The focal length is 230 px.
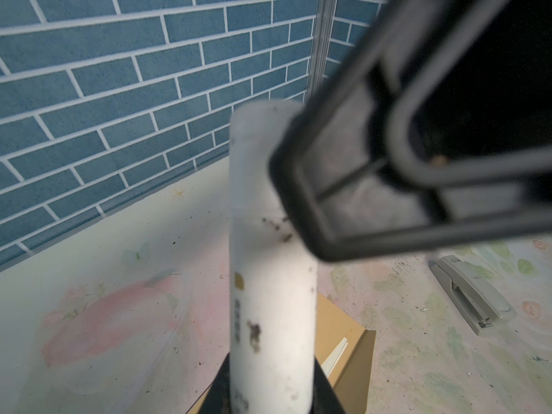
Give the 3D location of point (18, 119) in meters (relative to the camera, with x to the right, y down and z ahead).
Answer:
(-0.353, -0.112, 0.315)

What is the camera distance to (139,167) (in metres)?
0.468

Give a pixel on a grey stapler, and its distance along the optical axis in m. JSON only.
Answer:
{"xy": [472, 293], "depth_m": 0.319}

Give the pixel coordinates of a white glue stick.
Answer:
(271, 286)

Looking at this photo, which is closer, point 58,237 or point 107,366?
point 107,366

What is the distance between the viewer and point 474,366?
0.288 meters

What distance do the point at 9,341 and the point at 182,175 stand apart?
373 mm

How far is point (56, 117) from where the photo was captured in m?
0.342

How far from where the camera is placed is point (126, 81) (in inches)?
15.24

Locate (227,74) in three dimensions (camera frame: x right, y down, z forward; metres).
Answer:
(-0.106, -0.263, 0.517)

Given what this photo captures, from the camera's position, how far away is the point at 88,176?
40.8 cm

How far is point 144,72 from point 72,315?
0.370 metres

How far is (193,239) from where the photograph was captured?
400mm

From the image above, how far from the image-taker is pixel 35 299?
314mm

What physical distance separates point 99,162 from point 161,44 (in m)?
0.219

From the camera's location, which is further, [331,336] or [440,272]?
[440,272]

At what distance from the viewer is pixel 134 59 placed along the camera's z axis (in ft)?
1.253

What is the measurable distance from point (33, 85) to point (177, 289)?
0.322 metres

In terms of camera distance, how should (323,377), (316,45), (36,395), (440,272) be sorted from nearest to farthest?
(323,377)
(36,395)
(440,272)
(316,45)
